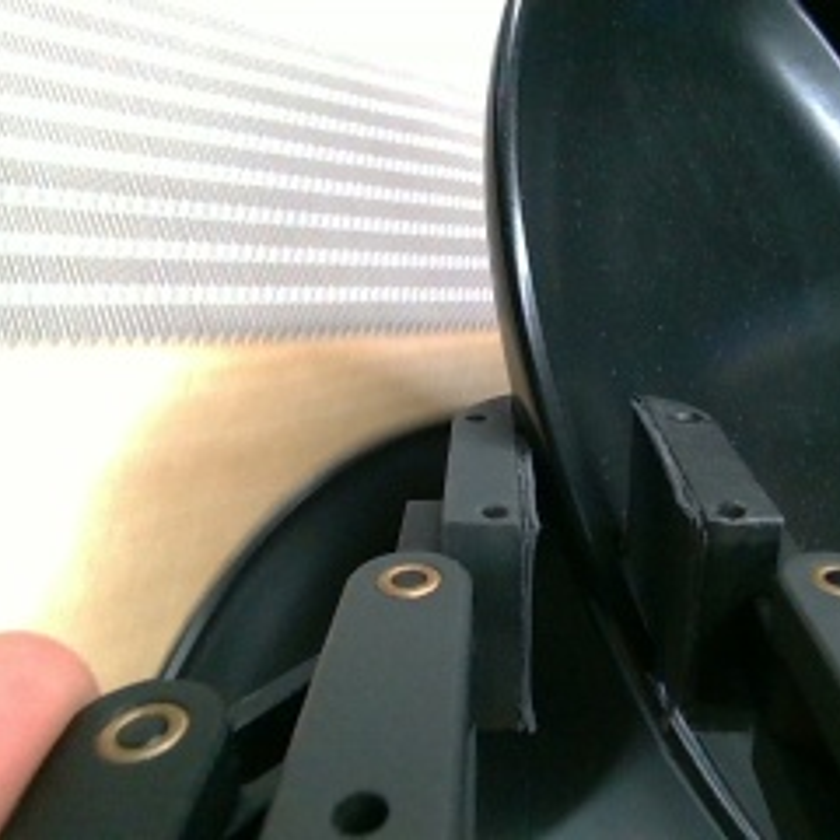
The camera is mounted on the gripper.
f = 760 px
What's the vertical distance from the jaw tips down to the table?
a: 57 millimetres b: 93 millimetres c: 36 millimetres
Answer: b
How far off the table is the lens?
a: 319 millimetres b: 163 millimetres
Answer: b
